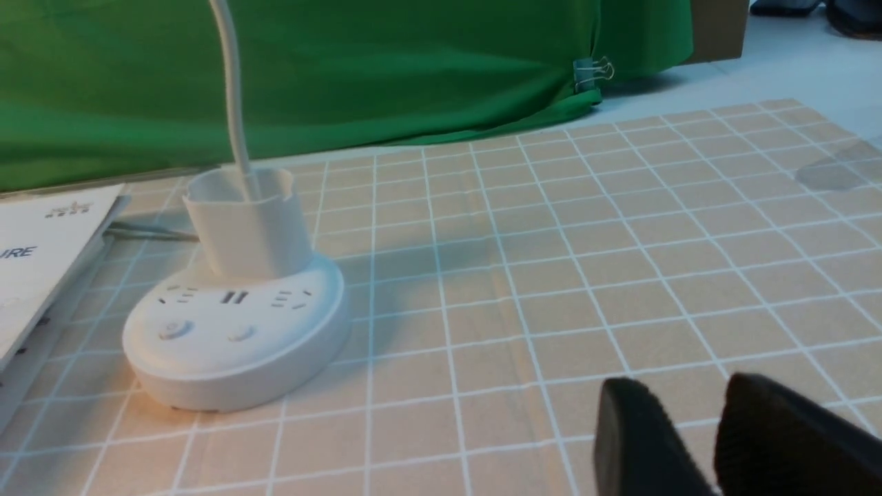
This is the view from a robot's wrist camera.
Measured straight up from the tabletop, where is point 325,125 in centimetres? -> 2.4
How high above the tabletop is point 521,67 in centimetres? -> 5.9
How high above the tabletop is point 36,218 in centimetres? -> 3.7
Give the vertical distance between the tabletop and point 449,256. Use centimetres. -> 0.0
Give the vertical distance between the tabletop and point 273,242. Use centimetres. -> 5.7
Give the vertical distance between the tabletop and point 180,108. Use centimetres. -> 5.7
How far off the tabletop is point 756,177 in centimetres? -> 0.0
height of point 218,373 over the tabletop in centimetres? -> 2.7
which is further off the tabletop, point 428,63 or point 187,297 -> point 428,63
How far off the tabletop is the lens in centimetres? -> 25.2
